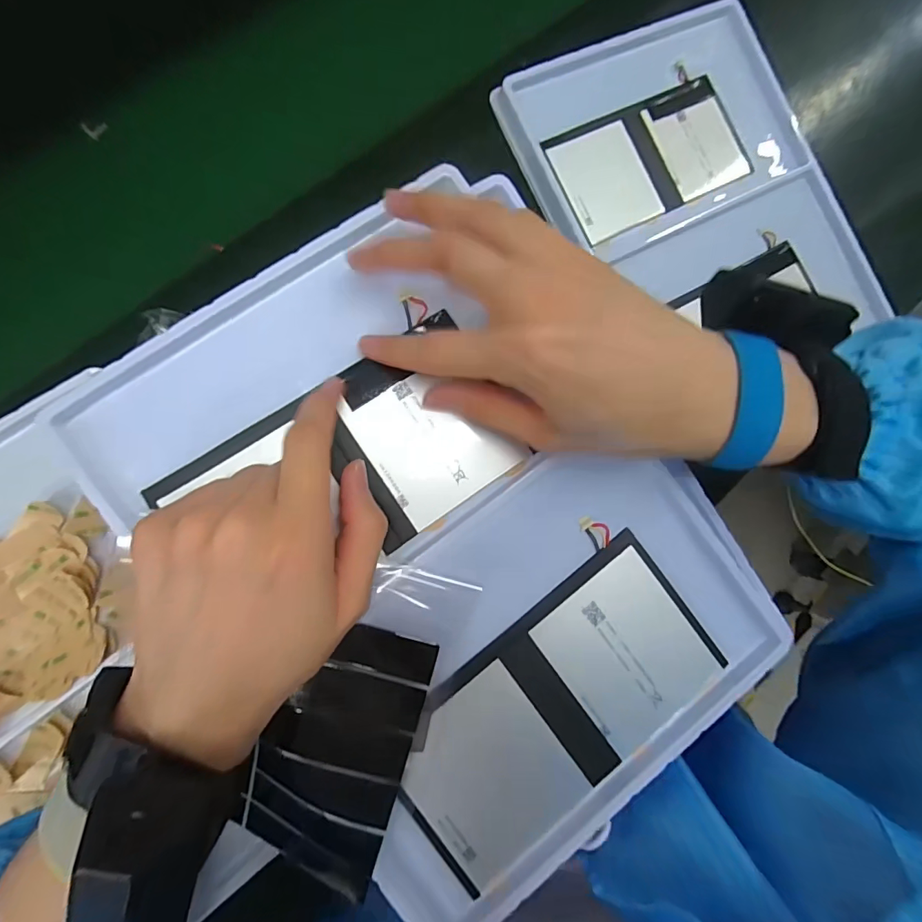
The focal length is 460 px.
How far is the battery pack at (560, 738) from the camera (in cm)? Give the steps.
Edge pixels: (420, 828), (676, 593)
True size ≈ 17.9 cm
Size in pixels = √((676 − 420)² + (828 − 593)²) = 348 px
Distance = focal length × true size ÷ size in pixels = 460 × 17.9 ÷ 348 = 23.7 cm
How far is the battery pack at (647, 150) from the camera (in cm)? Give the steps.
Edge pixels: (562, 194), (728, 118)
True size ≈ 15.3 cm
Size in pixels = √((728 − 562)² + (194 − 118)²) = 183 px
Distance = focal length × true size ÷ size in pixels = 460 × 15.3 ÷ 183 = 38.5 cm
